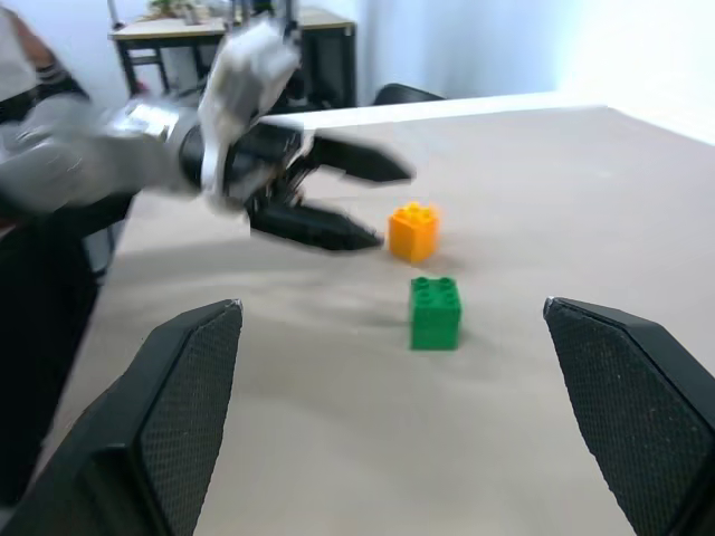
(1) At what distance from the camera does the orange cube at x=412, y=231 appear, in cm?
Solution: 36.1 cm.
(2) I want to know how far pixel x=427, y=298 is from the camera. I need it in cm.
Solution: 27.7 cm.
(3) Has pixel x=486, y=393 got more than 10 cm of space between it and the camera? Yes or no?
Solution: Yes.
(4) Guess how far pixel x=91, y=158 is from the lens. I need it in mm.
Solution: 286 mm.
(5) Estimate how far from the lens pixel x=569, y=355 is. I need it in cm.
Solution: 9.1 cm.
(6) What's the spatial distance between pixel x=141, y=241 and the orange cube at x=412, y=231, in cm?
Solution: 26.3 cm.
